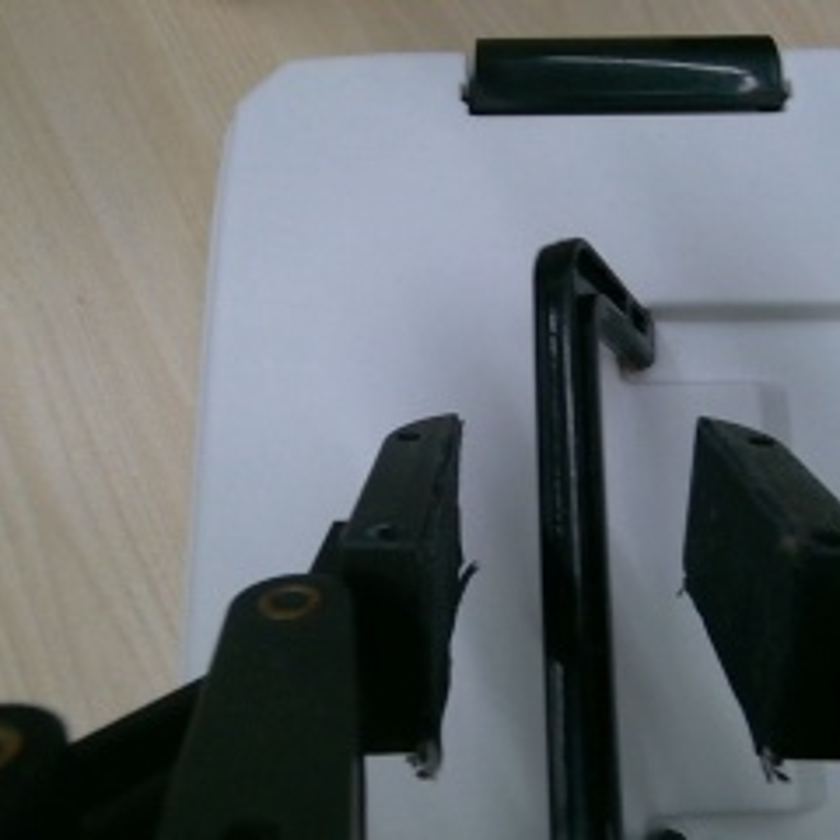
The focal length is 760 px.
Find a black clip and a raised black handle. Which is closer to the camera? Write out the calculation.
Black clip: pixel (624, 75), depth ~ 16.3 cm
Raised black handle: pixel (565, 526), depth ~ 10.5 cm
Comparison: 10.5 < 16.3
Closer to the camera: raised black handle
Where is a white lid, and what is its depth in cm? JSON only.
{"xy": [355, 264], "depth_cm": 15.5}
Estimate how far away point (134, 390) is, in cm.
17.8
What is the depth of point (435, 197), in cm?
15.8
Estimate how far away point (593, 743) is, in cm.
10.2
